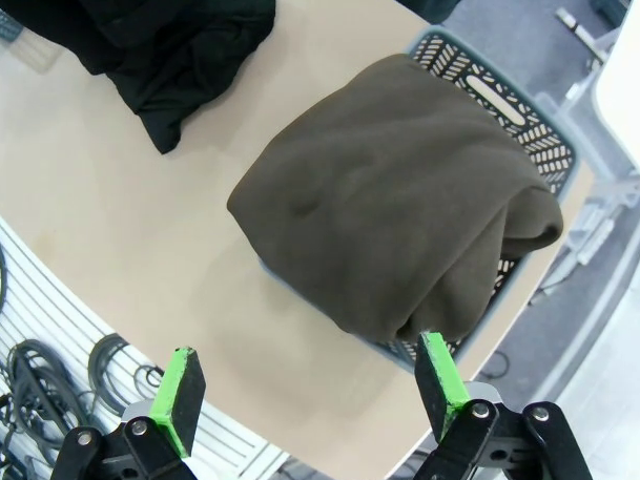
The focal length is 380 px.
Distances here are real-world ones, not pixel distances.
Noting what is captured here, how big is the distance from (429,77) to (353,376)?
36.3 cm

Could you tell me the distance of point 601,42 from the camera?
1.291 m

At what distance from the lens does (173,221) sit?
1.511 ft

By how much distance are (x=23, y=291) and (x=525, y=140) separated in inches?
34.91

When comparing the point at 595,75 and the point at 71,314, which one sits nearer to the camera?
the point at 71,314

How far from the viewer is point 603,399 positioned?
1.107m

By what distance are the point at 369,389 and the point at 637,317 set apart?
147.7 centimetres

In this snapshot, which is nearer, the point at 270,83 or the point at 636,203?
the point at 270,83

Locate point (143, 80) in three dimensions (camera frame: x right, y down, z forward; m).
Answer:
(-0.217, -0.198, 0.410)

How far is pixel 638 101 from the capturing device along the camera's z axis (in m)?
0.484

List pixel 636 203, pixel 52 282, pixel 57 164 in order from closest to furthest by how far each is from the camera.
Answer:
pixel 57 164
pixel 52 282
pixel 636 203

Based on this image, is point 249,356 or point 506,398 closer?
point 249,356

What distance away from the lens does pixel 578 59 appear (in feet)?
4.497

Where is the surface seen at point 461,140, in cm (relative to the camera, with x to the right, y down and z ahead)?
(10.2, -7.2, 25.7)

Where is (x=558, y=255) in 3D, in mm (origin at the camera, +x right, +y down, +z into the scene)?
(976, 57, 1359)

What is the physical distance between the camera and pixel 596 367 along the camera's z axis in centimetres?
125.3

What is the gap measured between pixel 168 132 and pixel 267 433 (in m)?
0.410

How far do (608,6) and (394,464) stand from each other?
2273 mm

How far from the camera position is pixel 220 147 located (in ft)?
1.510

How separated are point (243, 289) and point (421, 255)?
0.943ft

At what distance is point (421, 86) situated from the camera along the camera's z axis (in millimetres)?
295

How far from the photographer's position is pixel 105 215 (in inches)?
18.02

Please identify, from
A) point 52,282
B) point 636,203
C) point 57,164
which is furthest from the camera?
point 636,203
